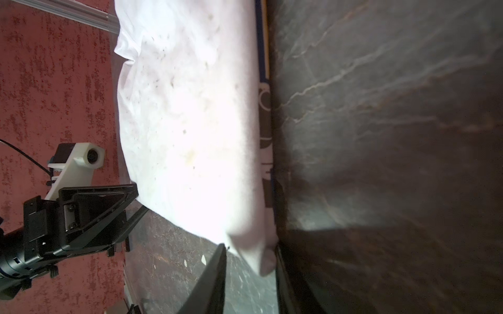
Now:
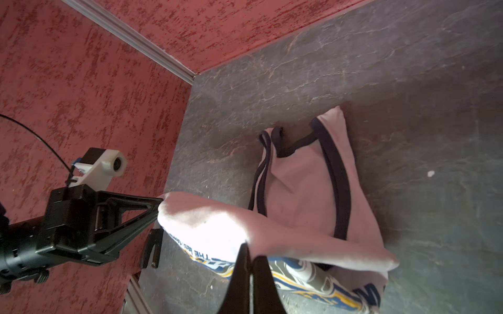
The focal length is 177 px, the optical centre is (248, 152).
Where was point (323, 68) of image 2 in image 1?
out of view
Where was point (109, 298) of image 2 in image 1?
[106, 287]
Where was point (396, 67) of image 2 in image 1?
out of view
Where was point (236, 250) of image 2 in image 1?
moved
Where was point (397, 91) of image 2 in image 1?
out of view
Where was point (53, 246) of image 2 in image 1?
moved
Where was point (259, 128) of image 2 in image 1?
hidden
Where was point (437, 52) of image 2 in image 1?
out of view
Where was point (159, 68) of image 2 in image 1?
[58, 21]
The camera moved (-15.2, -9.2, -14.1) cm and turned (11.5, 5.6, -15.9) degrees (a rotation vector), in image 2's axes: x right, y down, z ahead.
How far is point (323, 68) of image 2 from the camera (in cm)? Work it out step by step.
Same point in image 1: out of view, so can't triangulate
Depth ≈ 33.9 cm
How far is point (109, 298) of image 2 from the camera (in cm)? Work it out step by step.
Same point in image 1: (106, 287)
Lens distortion: small, but non-square pixels can throw off triangulation
Depth ≈ 56.8 cm
